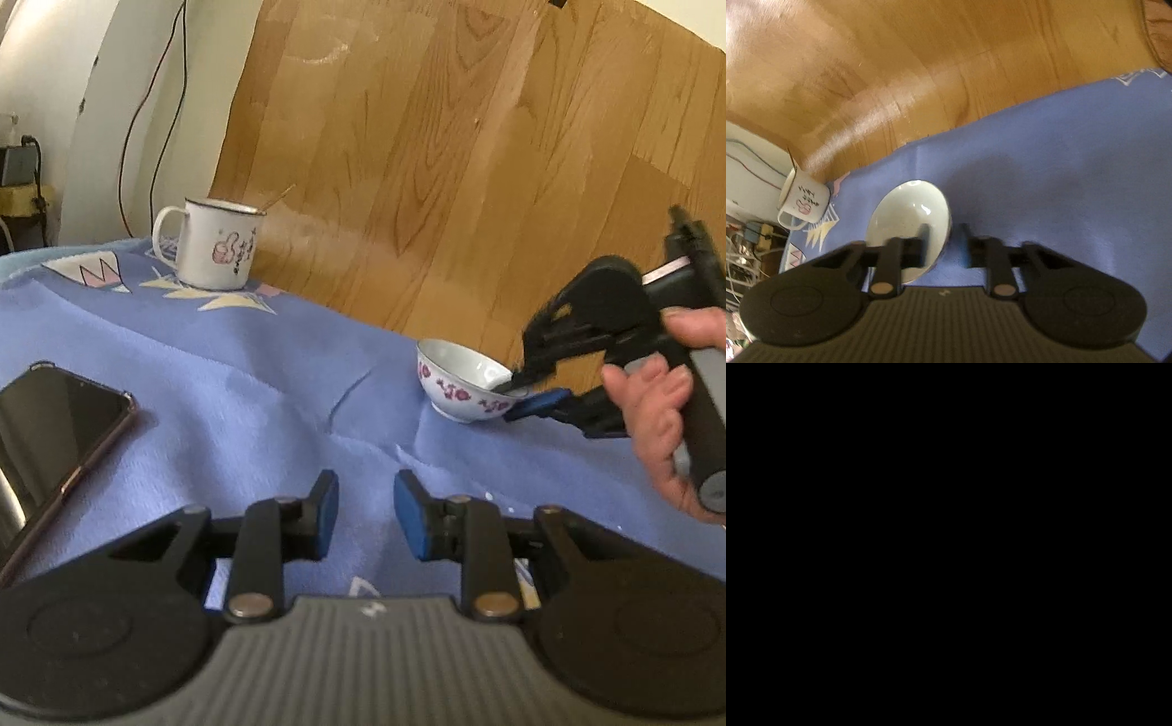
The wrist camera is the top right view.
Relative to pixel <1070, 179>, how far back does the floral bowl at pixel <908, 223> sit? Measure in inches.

1.3

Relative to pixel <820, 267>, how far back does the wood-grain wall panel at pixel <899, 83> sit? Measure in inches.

8.0

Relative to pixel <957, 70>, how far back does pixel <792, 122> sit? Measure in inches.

3.4

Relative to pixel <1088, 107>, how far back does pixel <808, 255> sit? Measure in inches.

6.6

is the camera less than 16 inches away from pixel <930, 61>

Yep

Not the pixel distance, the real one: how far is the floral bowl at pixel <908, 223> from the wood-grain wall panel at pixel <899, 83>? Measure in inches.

7.8

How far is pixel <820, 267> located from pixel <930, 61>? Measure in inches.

10.0

